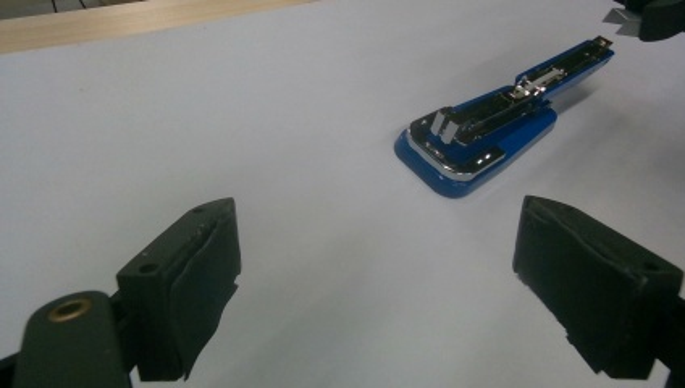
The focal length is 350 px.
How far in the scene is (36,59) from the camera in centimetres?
24.6

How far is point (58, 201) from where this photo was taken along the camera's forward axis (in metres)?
0.18

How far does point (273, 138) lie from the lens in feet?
0.74

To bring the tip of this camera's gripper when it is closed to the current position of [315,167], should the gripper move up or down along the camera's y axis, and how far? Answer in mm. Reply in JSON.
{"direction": "up", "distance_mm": 24}

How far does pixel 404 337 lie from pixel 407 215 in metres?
0.07

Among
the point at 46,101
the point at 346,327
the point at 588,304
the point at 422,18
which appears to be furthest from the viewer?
the point at 422,18

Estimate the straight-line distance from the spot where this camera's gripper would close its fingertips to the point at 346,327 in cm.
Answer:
6.9

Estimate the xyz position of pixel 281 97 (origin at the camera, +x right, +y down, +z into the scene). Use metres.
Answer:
(-0.044, -0.070, 0.253)

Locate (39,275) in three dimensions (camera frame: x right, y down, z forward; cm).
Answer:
(-13.5, 3.6, 15.4)

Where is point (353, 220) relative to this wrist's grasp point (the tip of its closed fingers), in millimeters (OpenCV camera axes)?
(-4, 7, 81)

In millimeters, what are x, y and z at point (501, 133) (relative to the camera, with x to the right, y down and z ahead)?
(106, -41, 234)

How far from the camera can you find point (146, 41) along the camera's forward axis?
27.6 centimetres

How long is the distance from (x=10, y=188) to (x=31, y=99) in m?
0.07

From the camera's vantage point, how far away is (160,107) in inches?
9.09

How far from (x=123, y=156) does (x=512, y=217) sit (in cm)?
23.3

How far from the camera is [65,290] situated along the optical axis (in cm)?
15.2

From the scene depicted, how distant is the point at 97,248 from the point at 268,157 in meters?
0.10

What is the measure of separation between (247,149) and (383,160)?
86mm

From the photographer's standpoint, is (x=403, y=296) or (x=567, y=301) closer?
(x=567, y=301)

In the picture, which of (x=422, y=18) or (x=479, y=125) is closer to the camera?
(x=479, y=125)

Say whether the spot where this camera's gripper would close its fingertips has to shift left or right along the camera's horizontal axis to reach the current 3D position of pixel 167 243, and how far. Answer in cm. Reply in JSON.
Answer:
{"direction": "left", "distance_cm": 4.7}

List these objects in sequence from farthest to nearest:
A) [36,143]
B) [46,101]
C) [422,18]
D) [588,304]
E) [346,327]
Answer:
[422,18], [46,101], [36,143], [346,327], [588,304]

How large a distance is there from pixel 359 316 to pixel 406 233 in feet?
0.18

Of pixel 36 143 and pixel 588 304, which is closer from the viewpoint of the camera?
pixel 588 304

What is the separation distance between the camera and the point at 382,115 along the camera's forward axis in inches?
10.02

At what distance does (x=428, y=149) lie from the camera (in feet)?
0.70

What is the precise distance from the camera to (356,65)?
29.2cm
